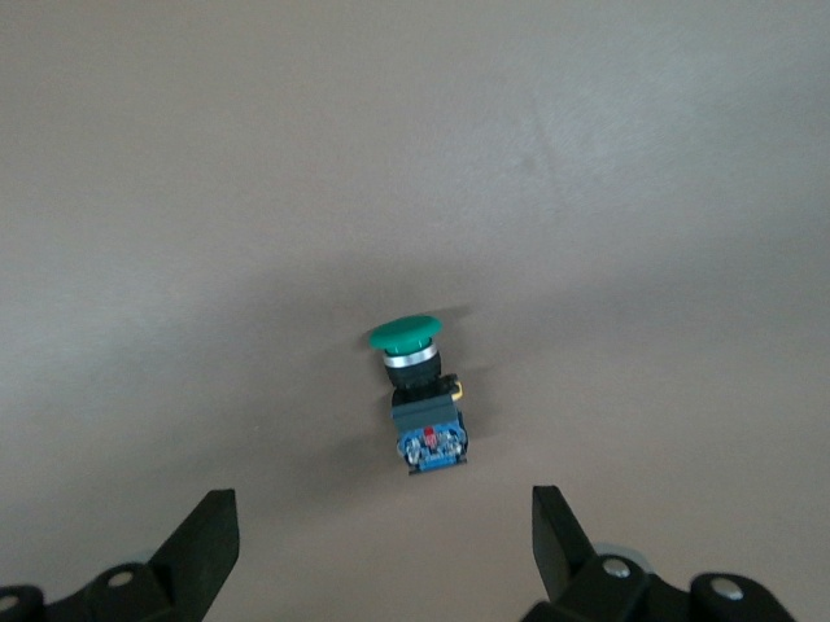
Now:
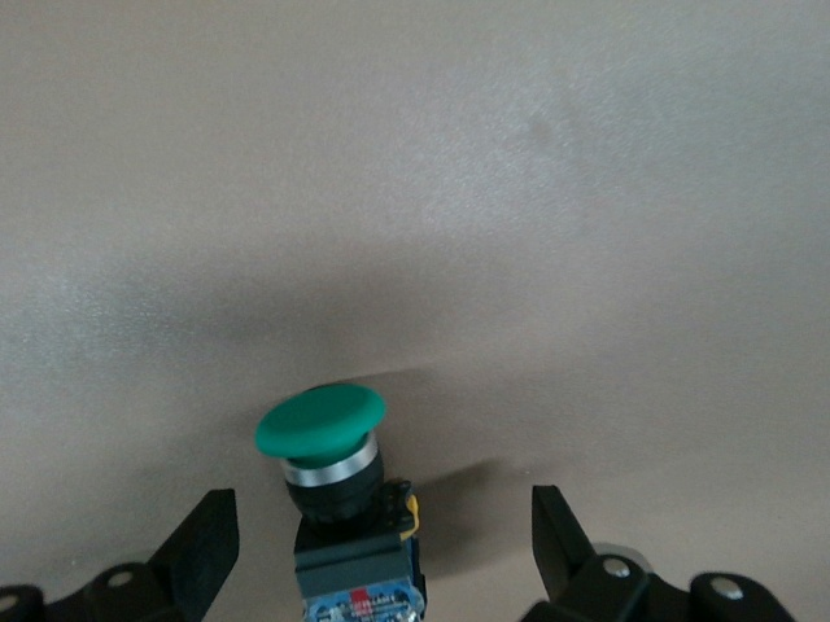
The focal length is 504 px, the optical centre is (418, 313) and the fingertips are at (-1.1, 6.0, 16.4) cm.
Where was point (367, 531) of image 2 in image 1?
[432, 393]
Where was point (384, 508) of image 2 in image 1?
[442, 384]
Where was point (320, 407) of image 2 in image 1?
[403, 326]
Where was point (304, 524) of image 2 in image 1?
[396, 391]
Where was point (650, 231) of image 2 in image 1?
[599, 219]
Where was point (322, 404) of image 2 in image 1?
[405, 323]
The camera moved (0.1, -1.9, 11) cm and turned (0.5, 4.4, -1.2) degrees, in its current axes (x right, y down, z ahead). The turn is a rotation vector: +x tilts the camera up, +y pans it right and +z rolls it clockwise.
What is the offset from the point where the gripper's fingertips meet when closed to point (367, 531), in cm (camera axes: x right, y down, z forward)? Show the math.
Match in image 1: (432, 393)
Lens distortion: small
With the camera's turn undone = (432, 393) rotated by (-0.5, -4.4, 1.2) degrees = (392, 397)
Shift in y = 397 − 531 = -134 px
Pixels from centre = 397 − 313 = 84 px
Depth = (focal length × move down − pixels from centre × move ahead) / shift = (504 × (-1.9) − 84 × 11) / (-134) = (-957.6 − 924) / (-134) = -1881.6 / (-134) = 14.0 cm
Right of the camera = (x − centre x) × depth / focal length = (367 − 418) × 14.0 / 504 = -1.4 cm
Down from the camera = (y − centre y) × depth / focal length = (531 − 313) × 14.0 / 504 = 6.1 cm
From the fingertips = (right, down, depth) − fingertips = (-1.4, 6.1, 14.0) − (-1.1, 6.0, 16.4) = (-0.3, 0.1, -2.4) cm
Between the fingers? yes
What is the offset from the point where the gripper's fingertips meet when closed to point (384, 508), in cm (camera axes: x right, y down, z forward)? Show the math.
Match in image 1: (442, 384)
Lens distortion: small
With the camera's turn undone = (442, 384) rotated by (-0.5, -4.4, 1.2) degrees = (402, 389)
Shift in y = 389 − 508 = -119 px
Pixels from centre = 389 − 313 = 76 px
Depth = (focal length × move down − pixels from centre × move ahead) / shift = (504 × (-1.9) − 76 × 11) / (-119) = (-957.6 − 836) / (-119) = -1793.6 / (-119) = 15.1 cm
Right of the camera = (x − centre x) × depth / focal length = (384 − 418) × 15.1 / 504 = -1.0 cm
Down from the camera = (y − centre y) × depth / focal length = (508 − 313) × 15.1 / 504 = 5.8 cm
From the fingertips = (right, down, depth) − fingertips = (-1.0, 5.8, 15.1) − (-1.1, 6.0, 16.4) = (0.1, -0.2, -1.3) cm
Between the fingers? yes
